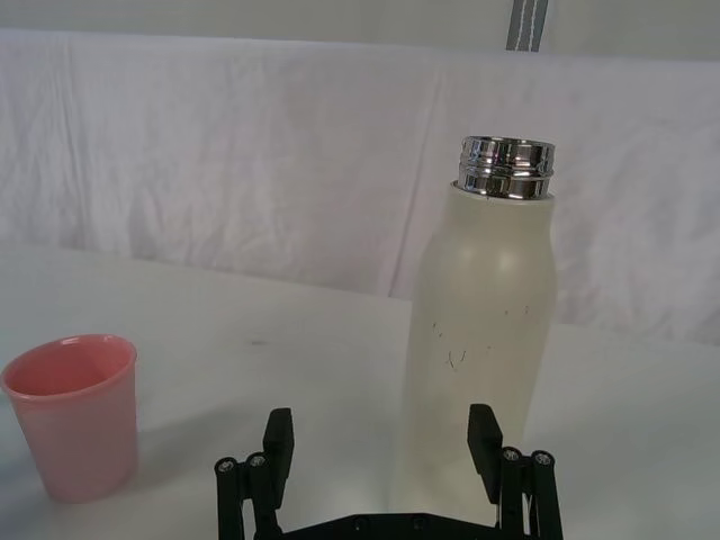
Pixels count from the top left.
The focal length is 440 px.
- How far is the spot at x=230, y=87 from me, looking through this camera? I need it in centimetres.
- 58.0 cm
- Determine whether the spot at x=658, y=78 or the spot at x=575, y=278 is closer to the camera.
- the spot at x=658, y=78
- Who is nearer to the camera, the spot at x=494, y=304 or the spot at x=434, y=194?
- the spot at x=494, y=304
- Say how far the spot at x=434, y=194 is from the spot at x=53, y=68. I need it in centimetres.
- 56.2 cm
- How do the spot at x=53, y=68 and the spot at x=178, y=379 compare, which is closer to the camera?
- the spot at x=178, y=379
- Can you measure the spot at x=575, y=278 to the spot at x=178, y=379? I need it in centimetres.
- 48.0 cm
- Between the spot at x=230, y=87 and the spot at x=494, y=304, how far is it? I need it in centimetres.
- 53.0 cm
